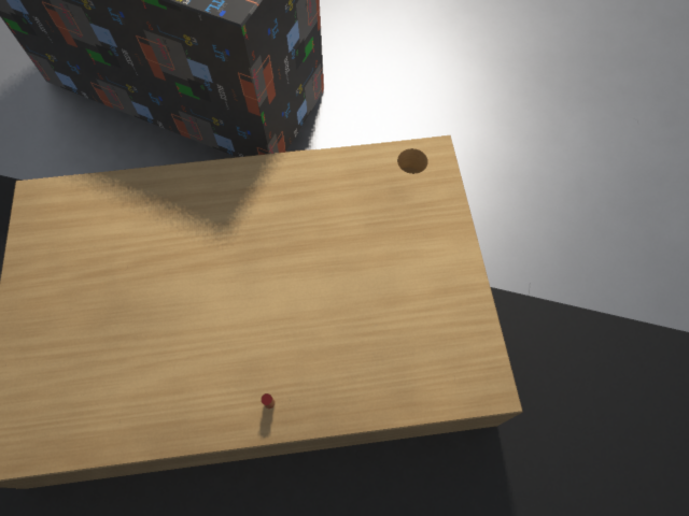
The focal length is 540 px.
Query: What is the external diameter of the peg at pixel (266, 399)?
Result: 0.4 cm
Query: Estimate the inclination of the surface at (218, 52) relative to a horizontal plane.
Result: 90 deg
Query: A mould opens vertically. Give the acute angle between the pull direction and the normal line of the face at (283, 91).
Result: 90 deg
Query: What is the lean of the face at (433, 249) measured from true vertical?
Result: 90 deg
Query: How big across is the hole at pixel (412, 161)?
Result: 1.5 cm
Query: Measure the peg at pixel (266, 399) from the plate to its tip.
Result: 0.9 cm
